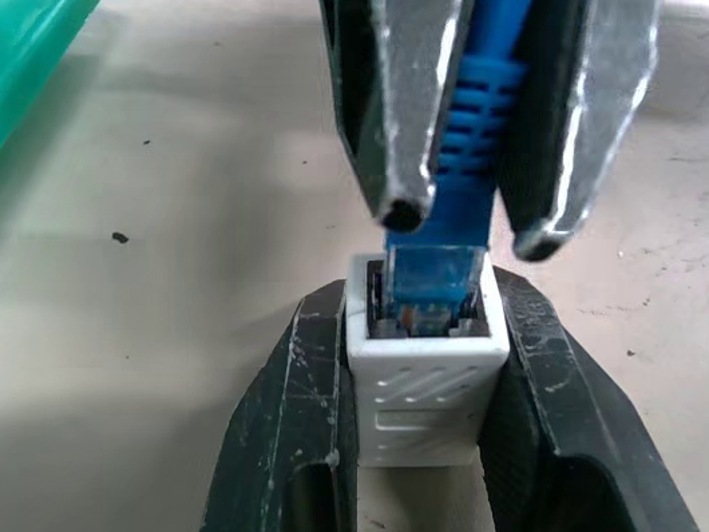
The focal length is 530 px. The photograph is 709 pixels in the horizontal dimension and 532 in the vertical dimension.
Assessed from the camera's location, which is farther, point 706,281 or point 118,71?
point 118,71

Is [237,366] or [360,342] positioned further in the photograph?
[237,366]

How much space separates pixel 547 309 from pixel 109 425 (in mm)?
75

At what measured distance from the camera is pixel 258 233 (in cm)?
11.9

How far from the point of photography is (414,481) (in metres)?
0.086

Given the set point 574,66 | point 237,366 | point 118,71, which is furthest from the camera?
point 118,71

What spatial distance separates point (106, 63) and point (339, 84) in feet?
0.441

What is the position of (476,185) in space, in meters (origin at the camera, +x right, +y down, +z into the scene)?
(0.014, -0.009, 0.061)

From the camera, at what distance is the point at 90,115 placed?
14.6 cm

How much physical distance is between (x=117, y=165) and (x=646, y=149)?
14.3 cm

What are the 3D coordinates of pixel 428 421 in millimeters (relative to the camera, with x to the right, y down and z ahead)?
(11, 23, 79)

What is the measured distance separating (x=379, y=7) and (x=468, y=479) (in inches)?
2.84

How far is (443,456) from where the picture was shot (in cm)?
8.5

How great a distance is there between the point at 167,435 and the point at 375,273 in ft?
0.149

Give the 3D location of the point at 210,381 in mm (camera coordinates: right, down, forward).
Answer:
(-26, 21, 96)

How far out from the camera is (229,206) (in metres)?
0.124

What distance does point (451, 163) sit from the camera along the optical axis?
0.197 ft

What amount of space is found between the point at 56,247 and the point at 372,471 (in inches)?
3.26

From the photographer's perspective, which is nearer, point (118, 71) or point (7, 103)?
point (7, 103)

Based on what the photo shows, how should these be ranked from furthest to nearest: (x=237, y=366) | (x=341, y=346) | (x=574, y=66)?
(x=237, y=366) → (x=341, y=346) → (x=574, y=66)

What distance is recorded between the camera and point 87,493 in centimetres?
8.4

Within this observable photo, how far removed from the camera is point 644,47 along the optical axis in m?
0.053

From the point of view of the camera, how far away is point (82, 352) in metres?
0.100
